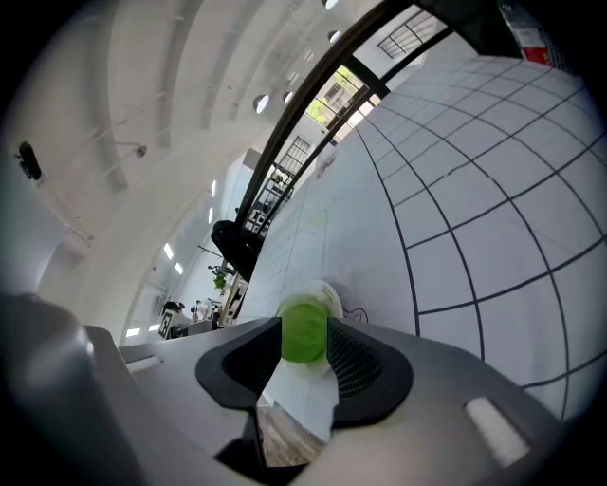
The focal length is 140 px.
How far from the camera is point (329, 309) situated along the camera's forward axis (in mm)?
169

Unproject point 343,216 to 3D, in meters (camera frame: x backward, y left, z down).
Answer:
(-0.265, -0.079, -0.057)

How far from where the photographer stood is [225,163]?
343.7 cm

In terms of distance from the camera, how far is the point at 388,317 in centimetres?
11.8

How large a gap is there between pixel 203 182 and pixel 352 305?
13.141ft

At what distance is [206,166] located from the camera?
3.018 metres

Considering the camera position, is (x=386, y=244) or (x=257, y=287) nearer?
(x=386, y=244)

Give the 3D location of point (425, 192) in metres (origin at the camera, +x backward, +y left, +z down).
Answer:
(-0.132, -0.143, -0.063)

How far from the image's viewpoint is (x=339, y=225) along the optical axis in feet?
0.873

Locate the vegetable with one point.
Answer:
(303, 327)

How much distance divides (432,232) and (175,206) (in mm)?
3639

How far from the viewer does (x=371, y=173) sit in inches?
9.52

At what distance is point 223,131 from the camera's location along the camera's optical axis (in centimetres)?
350.6

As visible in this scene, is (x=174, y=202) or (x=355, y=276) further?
(x=174, y=202)

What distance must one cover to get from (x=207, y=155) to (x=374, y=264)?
4656 millimetres

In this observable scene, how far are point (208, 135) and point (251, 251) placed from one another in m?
4.496

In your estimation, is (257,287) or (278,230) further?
(278,230)

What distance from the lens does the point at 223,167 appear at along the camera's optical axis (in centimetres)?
337.4
